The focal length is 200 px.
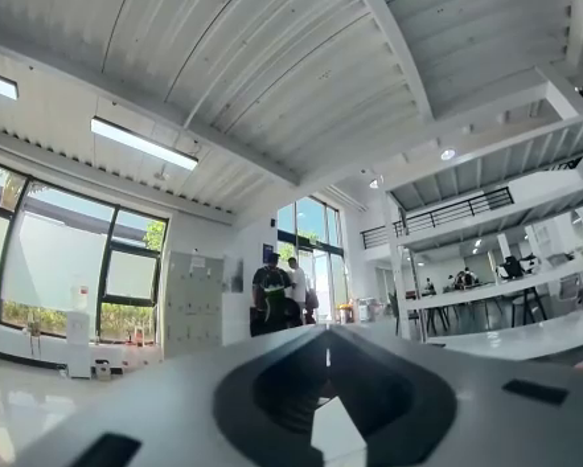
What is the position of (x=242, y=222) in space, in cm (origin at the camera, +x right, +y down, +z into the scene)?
(-99.3, -21.1, 408.6)

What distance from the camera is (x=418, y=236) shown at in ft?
3.732

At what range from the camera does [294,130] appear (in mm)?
2175

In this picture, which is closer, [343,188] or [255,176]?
[255,176]

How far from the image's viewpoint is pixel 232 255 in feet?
13.818

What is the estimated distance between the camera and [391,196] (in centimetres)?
150.3

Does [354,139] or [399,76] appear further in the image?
[354,139]

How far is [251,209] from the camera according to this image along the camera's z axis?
3.846 meters

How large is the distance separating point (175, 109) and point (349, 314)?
693.1 centimetres

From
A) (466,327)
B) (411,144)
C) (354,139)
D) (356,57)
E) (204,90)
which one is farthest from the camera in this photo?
(466,327)

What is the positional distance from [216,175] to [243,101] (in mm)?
1451

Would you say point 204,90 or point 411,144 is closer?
point 204,90

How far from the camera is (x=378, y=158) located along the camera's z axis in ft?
7.098

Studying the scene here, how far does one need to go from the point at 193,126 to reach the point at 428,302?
262.9cm

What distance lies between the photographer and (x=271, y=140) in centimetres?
234.0

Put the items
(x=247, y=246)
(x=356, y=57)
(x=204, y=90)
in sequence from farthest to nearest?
1. (x=247, y=246)
2. (x=204, y=90)
3. (x=356, y=57)

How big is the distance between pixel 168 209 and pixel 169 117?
219.8 cm

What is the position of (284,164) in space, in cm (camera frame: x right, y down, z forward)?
(-11.2, -98.1, 278.9)

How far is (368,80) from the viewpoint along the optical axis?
149.4 cm

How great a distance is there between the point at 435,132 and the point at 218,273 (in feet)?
12.337

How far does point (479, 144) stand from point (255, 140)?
7.319 m

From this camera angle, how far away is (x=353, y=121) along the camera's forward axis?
199.3 cm

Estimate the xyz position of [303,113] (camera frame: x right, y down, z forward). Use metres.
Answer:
(0.089, -1.285, 1.941)
